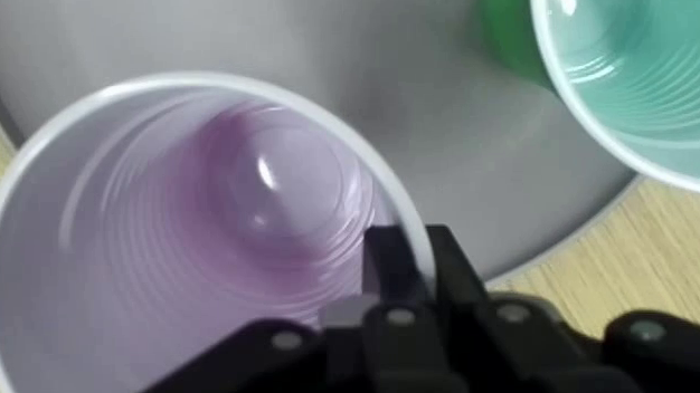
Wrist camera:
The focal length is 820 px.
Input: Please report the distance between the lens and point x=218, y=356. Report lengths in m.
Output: 0.116 meters
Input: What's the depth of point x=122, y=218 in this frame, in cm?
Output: 20.8 centimeters
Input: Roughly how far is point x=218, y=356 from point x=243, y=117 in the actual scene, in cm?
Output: 15.0 centimeters
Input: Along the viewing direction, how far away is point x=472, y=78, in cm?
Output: 29.3 centimeters
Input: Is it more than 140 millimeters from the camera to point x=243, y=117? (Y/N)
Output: Y
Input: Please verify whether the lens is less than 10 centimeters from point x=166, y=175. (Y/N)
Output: N
